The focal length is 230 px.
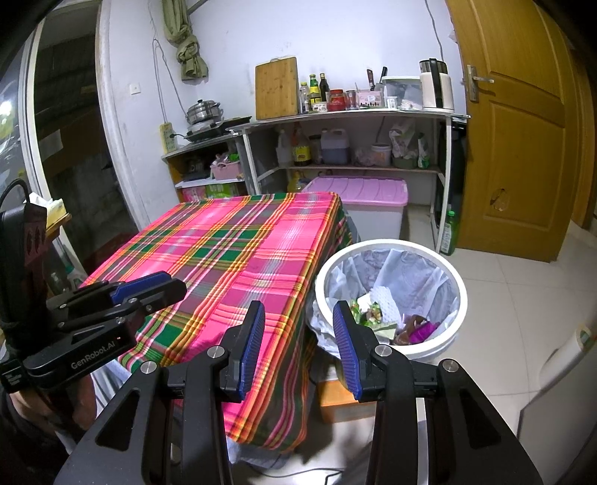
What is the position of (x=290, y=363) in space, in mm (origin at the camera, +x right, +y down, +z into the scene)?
(-9, 147, 274)

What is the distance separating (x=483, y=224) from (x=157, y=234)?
143.1 centimetres

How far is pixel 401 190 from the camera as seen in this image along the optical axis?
3.340 feet

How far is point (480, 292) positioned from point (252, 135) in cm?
142.3

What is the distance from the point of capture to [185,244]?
1.595 ft

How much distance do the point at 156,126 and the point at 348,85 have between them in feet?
4.329

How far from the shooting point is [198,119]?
4.618ft

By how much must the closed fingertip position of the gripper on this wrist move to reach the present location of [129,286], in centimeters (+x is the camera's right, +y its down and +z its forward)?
(-14.2, -0.7, 2.4)

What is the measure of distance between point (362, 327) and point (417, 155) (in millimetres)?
1265

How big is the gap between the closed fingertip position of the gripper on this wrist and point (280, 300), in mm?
175

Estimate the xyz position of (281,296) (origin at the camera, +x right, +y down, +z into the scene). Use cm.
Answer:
(-2.1, 6.2, 30.6)

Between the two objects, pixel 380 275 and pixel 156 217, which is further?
pixel 156 217

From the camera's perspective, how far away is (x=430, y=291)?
37.1 centimetres

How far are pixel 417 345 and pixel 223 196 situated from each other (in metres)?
1.450

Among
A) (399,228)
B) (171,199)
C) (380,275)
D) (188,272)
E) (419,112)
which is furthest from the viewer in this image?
(171,199)

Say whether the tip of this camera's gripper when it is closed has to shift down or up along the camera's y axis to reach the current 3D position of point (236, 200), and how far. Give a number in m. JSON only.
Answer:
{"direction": "up", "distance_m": 0.189}

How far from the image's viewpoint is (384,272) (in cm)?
43.4

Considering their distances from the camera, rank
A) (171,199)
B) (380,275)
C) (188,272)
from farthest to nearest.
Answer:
(171,199), (380,275), (188,272)

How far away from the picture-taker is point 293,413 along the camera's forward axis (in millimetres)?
248

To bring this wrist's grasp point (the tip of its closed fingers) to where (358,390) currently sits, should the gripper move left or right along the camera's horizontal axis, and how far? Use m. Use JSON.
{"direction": "right", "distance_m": 0.020}

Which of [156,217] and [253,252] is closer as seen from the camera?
[253,252]

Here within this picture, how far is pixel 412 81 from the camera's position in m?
0.776

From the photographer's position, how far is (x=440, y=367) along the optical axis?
2.54 inches

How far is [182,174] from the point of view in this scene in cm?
150.7

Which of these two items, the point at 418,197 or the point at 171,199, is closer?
the point at 418,197

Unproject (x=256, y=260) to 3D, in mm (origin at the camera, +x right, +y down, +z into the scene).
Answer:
(-68, 17, 385)

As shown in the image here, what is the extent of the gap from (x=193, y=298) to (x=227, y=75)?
1.768 m
